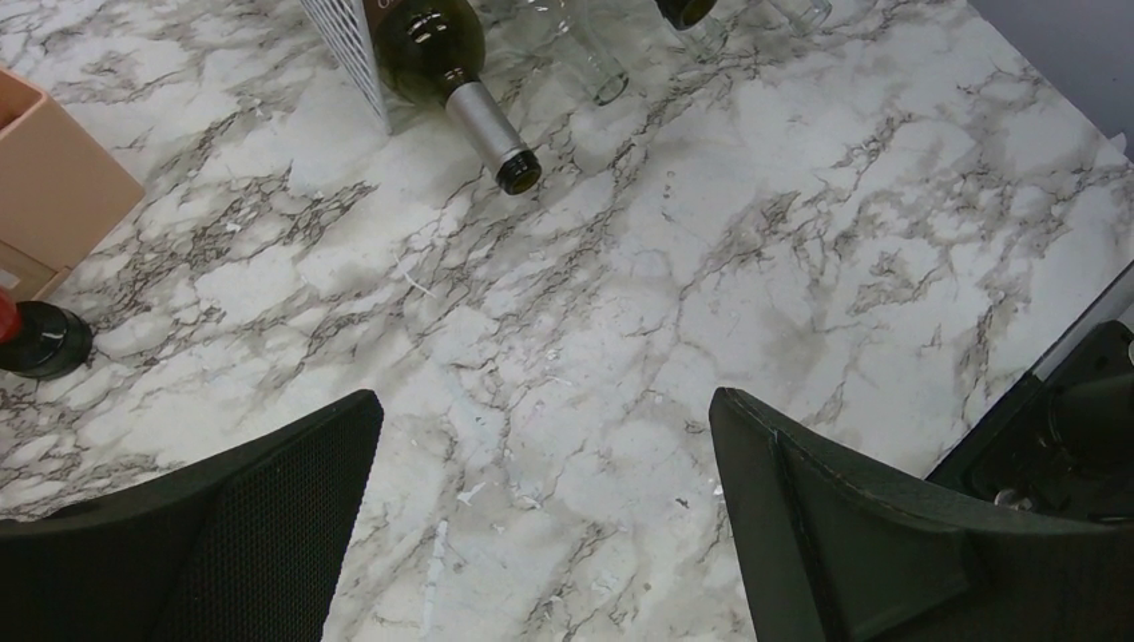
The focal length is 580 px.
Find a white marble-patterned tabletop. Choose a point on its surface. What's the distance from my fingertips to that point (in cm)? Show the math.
Where the fingertips would meet: at (543, 401), depth ≈ 14.9 cm
White marble-patterned tabletop: at (749, 254), depth ≈ 41.5 cm
Forward = object depth − fingertip depth = 41.5 − 14.9 = 26.6 cm
Right of the fingertips ≈ 13.5 cm
Down from the fingertips ≈ -7.1 cm
Total distance = √(forward² + right² + down²) = √(26.6² + 13.5² + (-7.1)²) = 30.7 cm
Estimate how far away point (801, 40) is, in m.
0.49
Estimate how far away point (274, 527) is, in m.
0.10
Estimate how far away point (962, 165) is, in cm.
47.3
